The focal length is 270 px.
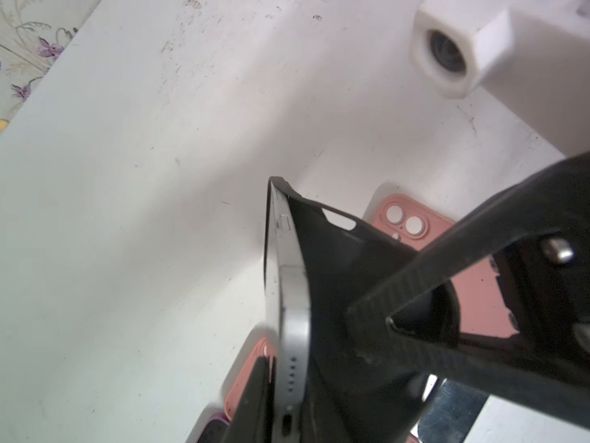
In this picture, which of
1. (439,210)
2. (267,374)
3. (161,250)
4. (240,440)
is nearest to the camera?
(240,440)

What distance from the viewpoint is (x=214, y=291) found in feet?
0.810

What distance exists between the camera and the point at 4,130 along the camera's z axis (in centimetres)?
29.2

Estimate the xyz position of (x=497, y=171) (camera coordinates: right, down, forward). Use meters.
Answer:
(0.167, -0.039, 0.231)

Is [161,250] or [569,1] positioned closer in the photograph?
[569,1]

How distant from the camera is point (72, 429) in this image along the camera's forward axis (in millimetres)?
250

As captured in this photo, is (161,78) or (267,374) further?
(161,78)

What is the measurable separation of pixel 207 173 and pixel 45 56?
253mm

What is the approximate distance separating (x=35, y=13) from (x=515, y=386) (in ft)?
1.553

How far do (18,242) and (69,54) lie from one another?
0.651 ft

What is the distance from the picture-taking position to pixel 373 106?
0.247 m

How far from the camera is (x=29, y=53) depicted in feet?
0.965

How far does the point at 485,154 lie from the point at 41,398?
455 millimetres

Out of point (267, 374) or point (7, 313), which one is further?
point (7, 313)

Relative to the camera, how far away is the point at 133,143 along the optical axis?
271 millimetres

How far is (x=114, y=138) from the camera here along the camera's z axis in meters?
0.274

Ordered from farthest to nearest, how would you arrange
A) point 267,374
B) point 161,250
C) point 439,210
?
point 161,250 > point 439,210 > point 267,374

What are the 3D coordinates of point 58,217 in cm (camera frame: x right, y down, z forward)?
(-24.4, -0.4, 27.3)

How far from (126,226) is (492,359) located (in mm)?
289

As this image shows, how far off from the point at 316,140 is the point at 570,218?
0.195m

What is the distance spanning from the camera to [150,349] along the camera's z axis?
24.8cm

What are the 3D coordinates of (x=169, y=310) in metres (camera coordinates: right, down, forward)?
(-0.116, 0.077, 0.250)

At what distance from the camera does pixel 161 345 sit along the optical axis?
24.8cm
